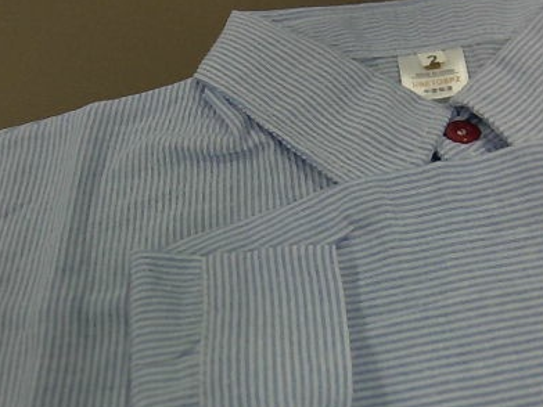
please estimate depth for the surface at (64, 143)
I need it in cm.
26.3
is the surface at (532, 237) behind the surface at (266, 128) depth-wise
No
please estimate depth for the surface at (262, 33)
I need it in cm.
27.6
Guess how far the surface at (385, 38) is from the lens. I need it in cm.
27.5
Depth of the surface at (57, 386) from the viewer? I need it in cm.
19.8
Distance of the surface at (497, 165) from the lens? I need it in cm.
22.1
